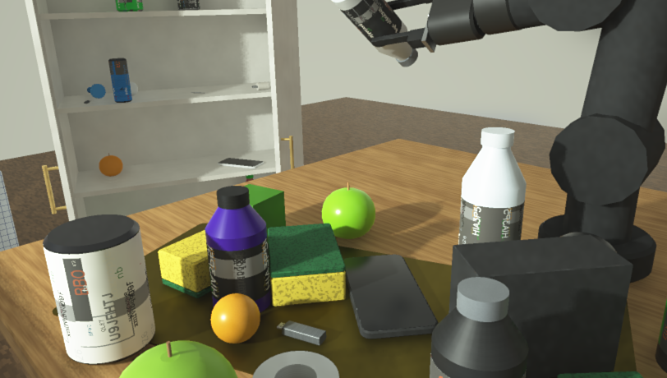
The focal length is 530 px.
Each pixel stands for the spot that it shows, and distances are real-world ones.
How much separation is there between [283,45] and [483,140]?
1.16 metres

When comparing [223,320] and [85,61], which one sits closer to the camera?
[223,320]

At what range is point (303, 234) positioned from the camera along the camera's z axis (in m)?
0.59

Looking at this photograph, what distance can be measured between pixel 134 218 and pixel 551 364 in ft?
1.90

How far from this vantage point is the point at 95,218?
459 millimetres

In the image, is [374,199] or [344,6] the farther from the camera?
[374,199]

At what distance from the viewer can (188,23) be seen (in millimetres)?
1896

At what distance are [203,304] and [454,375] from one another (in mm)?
299

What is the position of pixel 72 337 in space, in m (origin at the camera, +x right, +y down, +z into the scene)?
(-0.214, 0.122, 0.432)

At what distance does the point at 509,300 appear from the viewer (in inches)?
15.19

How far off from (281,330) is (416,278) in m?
0.17

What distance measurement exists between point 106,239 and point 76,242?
0.02 m

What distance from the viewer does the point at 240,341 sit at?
456 millimetres

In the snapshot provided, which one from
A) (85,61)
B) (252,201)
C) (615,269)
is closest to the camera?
(615,269)

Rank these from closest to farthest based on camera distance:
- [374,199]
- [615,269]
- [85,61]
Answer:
[615,269] → [374,199] → [85,61]

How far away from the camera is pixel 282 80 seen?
1.55 metres

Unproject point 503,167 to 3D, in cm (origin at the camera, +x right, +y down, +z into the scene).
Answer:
(15.8, -2.0, 49.0)

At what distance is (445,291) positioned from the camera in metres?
0.54

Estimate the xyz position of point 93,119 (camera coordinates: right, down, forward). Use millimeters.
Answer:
(-854, -247, 1874)

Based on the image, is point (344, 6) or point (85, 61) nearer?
point (344, 6)

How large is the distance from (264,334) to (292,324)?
2.6 centimetres

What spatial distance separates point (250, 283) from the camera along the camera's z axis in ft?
1.63

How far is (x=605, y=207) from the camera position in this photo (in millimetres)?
549
